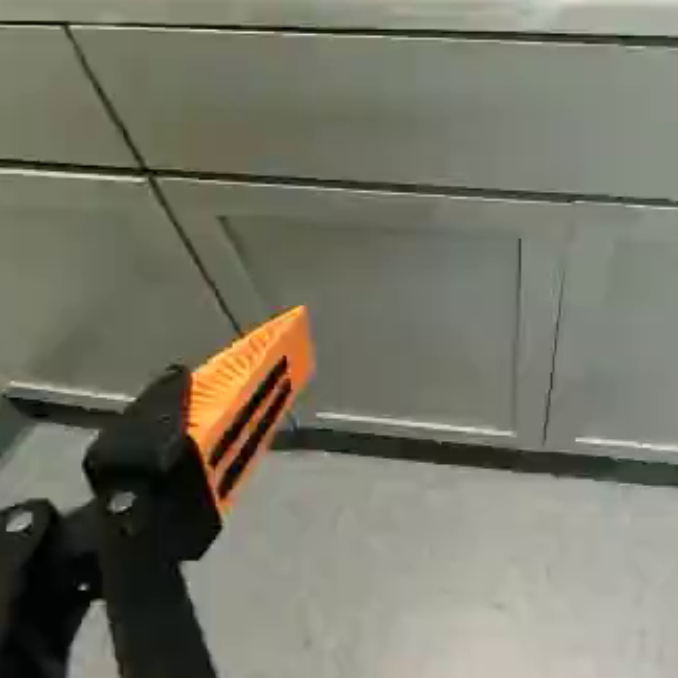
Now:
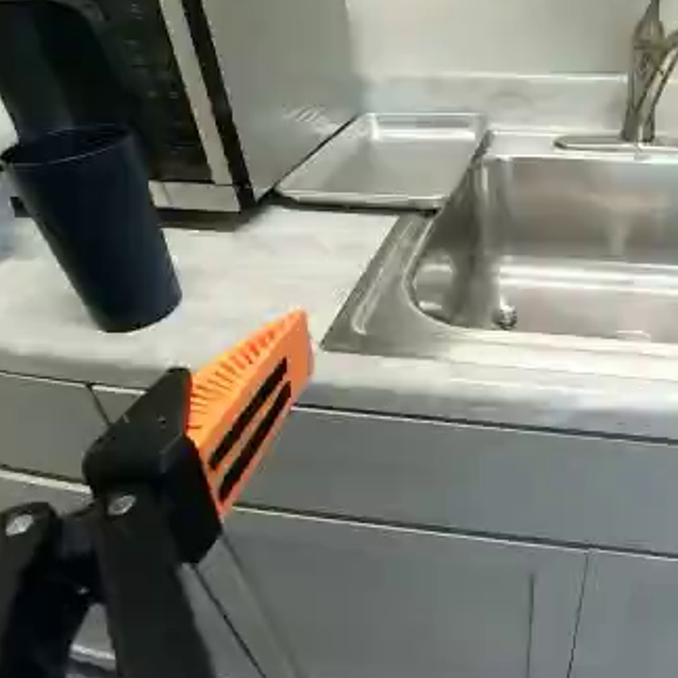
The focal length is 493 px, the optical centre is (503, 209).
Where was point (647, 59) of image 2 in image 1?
out of view
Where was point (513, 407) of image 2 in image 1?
[499, 7]
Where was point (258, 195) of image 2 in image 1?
out of view
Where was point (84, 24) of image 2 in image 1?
out of view
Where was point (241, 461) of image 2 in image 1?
on the gripper
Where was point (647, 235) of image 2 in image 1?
out of view
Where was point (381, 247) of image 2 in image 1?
out of view
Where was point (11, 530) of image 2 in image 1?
on the gripper
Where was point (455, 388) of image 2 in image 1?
out of view
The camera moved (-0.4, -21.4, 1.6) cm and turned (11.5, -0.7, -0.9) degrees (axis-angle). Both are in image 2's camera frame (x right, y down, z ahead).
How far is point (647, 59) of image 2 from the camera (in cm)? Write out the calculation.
Same point in image 1: out of view, so can't triangulate
Depth ~ 66.8 cm
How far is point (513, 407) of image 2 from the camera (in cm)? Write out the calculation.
Same point in image 1: (499, 7)
Lens distortion: small
With the camera's turn undone = (499, 7) rotated by (-11.5, 0.7, 0.9) degrees = (507, 115)
Shift in y = 115 - 407 = -292 px
Pixels from centre = 115 - 209 = -94 px
Depth = (focal length * move down - pixels from centre * move ahead) / shift = (493 * (-21.4) - (-94) * 1.6) / (-292) = (-10550.2 - (-150.4)) / (-292) = -10399.8 / (-292) = 35.6 cm
